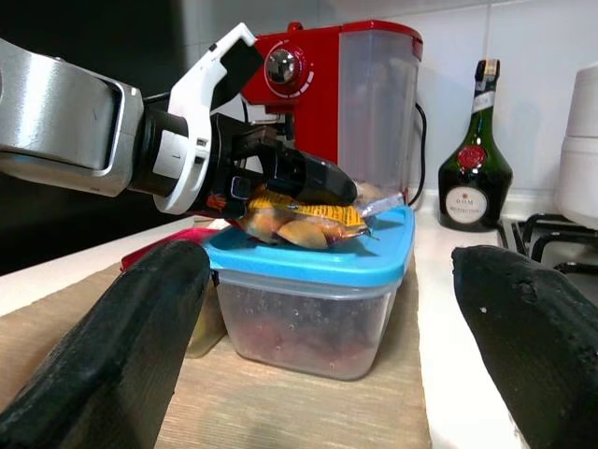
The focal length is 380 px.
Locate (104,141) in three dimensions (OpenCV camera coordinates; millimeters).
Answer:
(-93, -38, 180)

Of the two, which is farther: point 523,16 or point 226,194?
point 523,16

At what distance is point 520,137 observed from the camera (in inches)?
23.14

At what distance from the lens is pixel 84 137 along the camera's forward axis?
0.565ft

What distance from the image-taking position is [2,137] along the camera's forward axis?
0.509 feet

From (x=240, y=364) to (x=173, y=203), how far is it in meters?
0.109

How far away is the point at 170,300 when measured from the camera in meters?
0.073

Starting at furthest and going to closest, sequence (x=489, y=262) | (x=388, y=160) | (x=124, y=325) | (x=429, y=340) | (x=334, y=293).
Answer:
(x=388, y=160) → (x=429, y=340) → (x=334, y=293) → (x=489, y=262) → (x=124, y=325)

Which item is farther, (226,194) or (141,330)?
(226,194)

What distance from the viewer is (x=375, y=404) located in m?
0.204

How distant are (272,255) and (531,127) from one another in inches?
21.64

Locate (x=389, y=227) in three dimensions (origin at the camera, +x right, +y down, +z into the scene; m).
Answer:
(0.068, 0.006, 0.280)

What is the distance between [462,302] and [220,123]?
163 millimetres

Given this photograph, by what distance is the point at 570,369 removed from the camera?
61mm

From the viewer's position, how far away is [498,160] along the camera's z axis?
524 mm

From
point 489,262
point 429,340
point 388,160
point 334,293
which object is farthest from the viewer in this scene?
point 388,160

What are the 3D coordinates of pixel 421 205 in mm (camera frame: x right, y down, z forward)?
(213, -26, 647)

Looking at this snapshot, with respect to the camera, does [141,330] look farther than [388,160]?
No

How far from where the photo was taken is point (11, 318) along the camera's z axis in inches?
11.79

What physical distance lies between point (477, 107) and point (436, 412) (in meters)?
0.456

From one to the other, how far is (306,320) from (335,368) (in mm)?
35

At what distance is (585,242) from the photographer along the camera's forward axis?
395 mm

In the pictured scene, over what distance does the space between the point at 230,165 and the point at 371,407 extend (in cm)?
15.5
